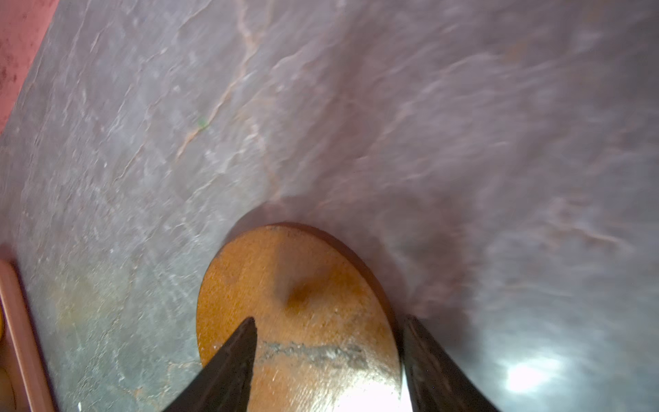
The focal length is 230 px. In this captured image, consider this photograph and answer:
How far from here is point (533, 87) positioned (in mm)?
78

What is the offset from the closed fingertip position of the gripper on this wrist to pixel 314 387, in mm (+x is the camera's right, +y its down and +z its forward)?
(-4, 26, 6)

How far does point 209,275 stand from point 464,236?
12.2 cm

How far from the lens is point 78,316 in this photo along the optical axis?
0.20m

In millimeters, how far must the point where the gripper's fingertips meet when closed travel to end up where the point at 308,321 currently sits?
10

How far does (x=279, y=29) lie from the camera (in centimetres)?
11.5

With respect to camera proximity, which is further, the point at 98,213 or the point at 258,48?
the point at 98,213

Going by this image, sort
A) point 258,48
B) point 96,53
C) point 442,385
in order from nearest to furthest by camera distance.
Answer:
point 442,385, point 258,48, point 96,53

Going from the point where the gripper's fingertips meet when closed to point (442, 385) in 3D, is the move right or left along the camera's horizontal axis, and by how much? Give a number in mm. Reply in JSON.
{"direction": "right", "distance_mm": 32}

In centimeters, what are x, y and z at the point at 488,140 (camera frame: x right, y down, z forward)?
(5.9, -2.0, 8.4)

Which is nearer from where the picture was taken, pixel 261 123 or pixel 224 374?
pixel 224 374

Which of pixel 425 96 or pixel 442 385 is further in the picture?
pixel 425 96

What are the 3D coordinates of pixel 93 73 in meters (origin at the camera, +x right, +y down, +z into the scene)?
(-0.181, -0.092, 0.180)

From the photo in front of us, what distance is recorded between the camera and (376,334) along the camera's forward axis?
0.300ft

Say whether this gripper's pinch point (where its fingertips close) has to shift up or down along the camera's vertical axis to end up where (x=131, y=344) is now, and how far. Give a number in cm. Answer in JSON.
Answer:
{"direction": "down", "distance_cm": 5.0}

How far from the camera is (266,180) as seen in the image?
12.1 cm

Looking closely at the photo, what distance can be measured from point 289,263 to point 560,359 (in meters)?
0.10

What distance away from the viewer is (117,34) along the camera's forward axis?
166mm

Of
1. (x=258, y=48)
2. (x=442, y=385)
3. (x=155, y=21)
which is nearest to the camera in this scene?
(x=442, y=385)

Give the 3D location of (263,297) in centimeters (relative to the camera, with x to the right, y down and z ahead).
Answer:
(-2.9, 4.3, 11.0)

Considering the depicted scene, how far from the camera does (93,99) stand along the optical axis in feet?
0.59

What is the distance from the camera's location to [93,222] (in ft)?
0.61

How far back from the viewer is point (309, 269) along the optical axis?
10.1 centimetres

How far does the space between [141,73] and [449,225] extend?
20.6 centimetres

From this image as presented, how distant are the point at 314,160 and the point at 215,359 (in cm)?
8.0

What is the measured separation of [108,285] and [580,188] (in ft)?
0.92

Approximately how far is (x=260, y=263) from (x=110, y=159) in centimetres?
15.7
